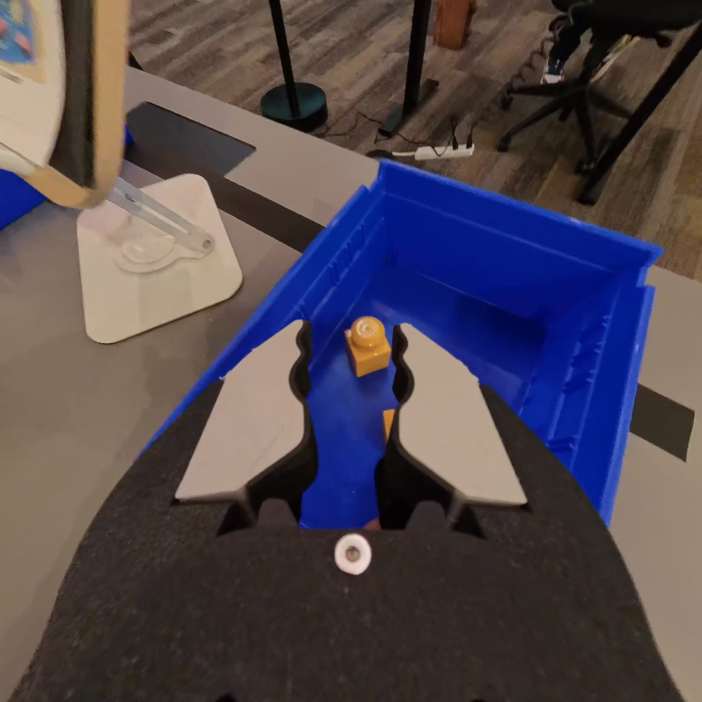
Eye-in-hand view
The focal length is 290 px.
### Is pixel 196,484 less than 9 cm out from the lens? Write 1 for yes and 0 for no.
1

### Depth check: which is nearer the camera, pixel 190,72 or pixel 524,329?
Pixel 524,329.

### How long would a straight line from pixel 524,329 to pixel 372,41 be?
About 274.9 cm.

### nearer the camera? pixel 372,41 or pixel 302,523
Pixel 302,523.

